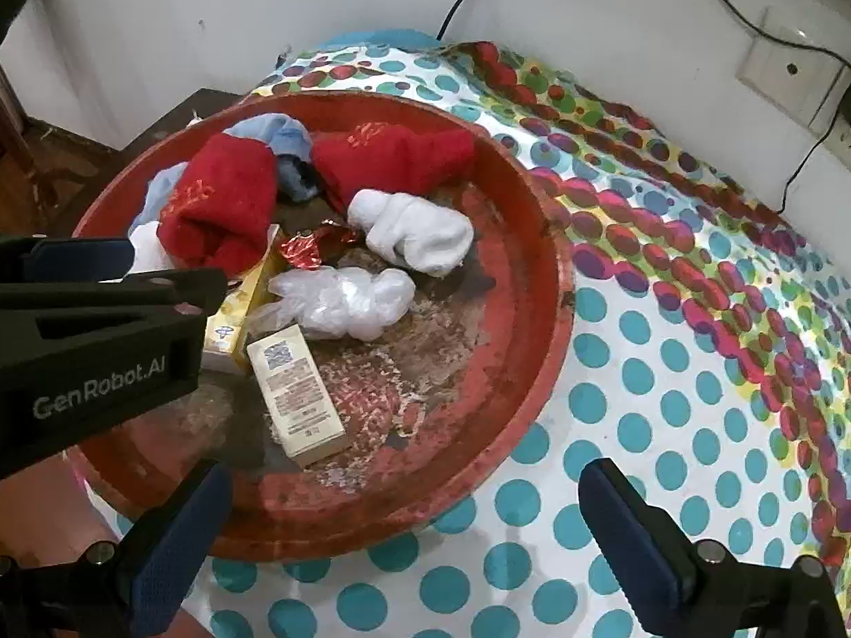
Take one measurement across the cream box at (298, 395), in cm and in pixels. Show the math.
Real size ≈ 3.0 cm
Edge pixels: (266, 410), (324, 384)
Size in pixels = √((324 − 266)² + (410 − 384)²) = 64 px
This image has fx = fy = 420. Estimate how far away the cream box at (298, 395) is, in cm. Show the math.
Depth = focal length × real size ÷ size in pixels = 420 × 3.0 ÷ 64 = 19.7 cm
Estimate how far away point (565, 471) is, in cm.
20.6
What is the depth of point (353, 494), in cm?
19.8
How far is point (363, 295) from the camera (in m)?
0.21
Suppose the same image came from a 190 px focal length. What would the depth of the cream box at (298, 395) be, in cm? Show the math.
Depth = focal length × real size ÷ size in pixels = 190 × 3.0 ÷ 64 = 8.9 cm
